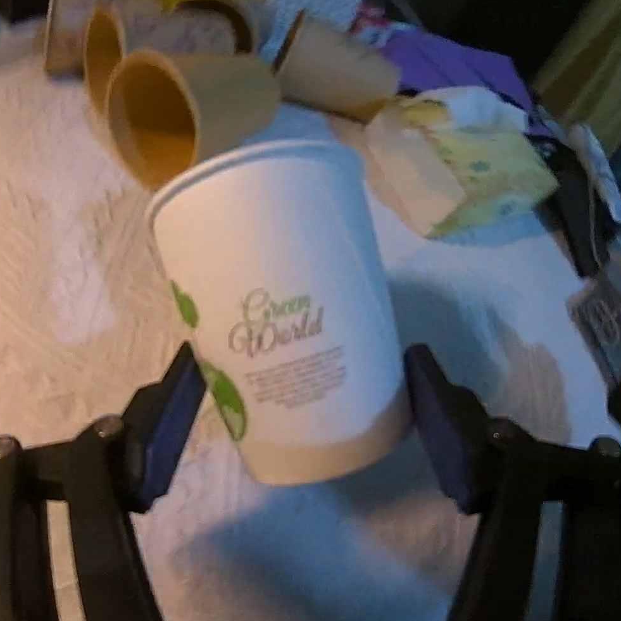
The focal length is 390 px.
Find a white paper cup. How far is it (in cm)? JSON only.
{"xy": [264, 238], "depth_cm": 8.9}
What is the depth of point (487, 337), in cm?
19.9
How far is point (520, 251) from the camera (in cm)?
25.6
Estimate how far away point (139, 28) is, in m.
0.170
